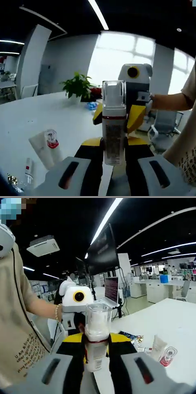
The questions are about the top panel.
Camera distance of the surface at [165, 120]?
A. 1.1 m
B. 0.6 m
A. 1.1 m

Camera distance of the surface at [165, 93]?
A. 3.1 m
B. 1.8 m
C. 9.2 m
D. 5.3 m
B. 1.8 m

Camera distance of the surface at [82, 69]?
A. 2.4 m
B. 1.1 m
A. 2.4 m

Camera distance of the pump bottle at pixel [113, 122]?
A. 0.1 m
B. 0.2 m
A. 0.1 m

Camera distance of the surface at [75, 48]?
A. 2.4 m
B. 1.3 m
A. 2.4 m

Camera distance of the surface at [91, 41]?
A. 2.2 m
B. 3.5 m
A. 2.2 m

